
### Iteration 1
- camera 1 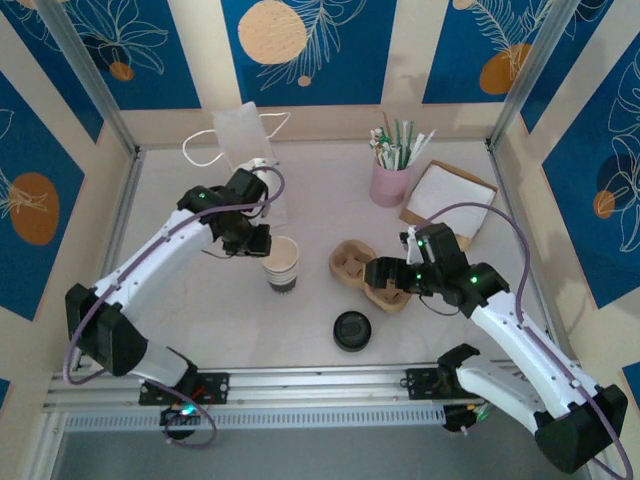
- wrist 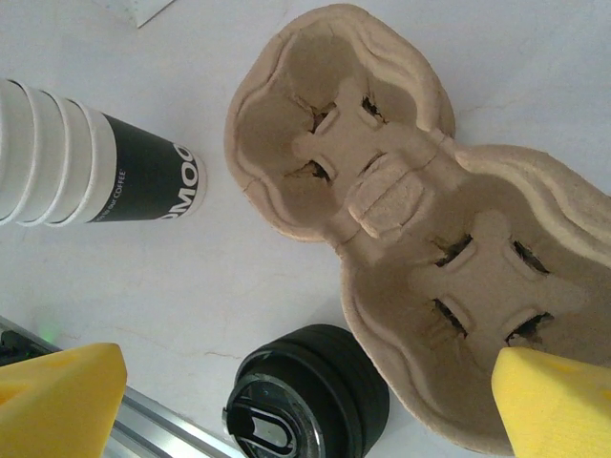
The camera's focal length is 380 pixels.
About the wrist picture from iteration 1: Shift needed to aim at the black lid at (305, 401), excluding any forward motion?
1mm left; 96mm down

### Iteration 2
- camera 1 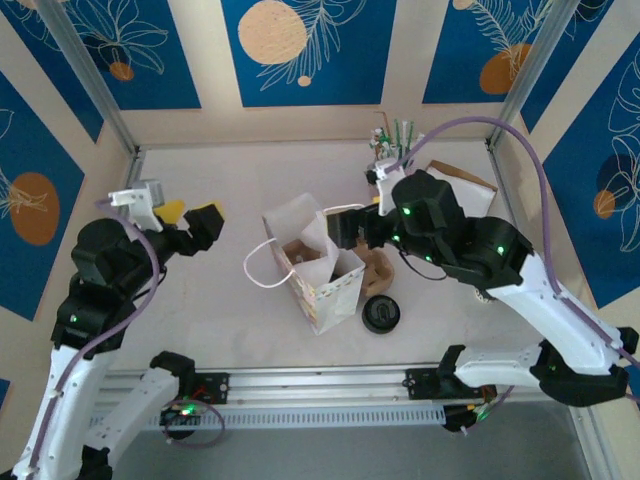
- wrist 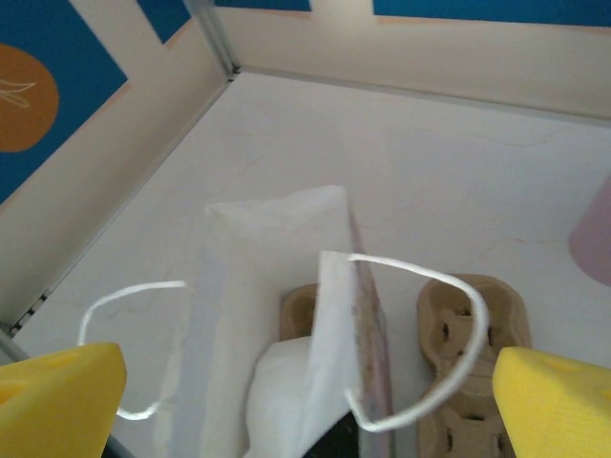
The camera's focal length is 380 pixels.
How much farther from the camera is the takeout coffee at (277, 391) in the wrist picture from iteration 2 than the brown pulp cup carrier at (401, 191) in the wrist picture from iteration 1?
130mm
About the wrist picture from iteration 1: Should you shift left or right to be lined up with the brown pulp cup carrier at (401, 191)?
right
